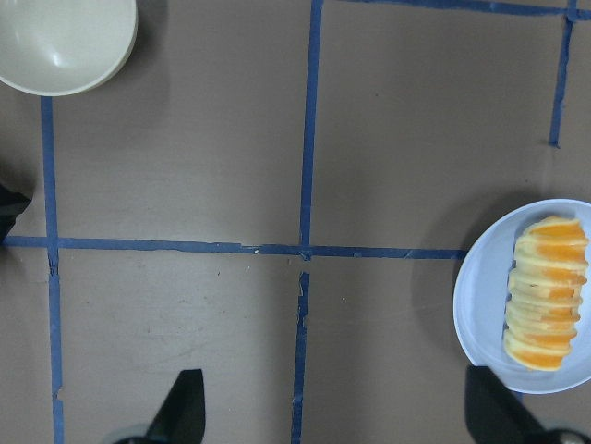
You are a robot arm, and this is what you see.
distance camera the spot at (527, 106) Approx. 419 mm
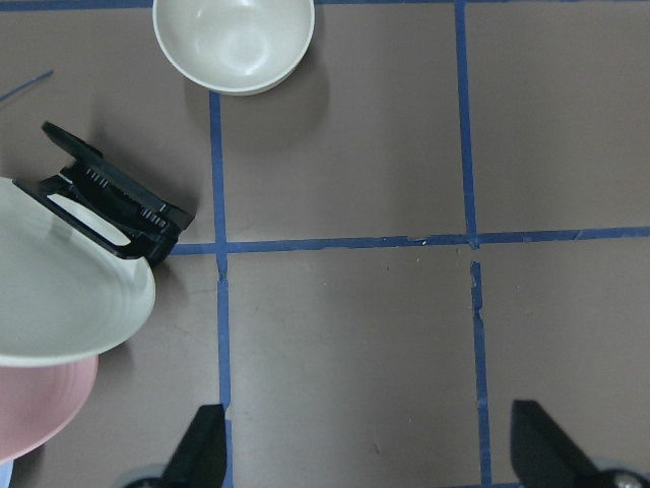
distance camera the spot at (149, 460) Approx. 430 mm
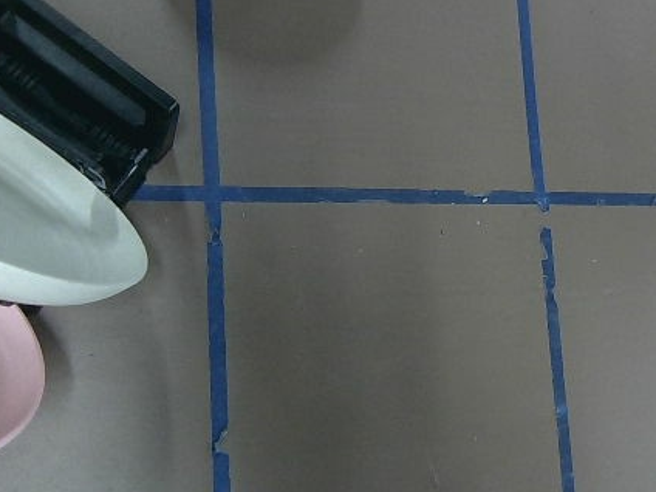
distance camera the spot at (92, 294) Approx. 307 mm
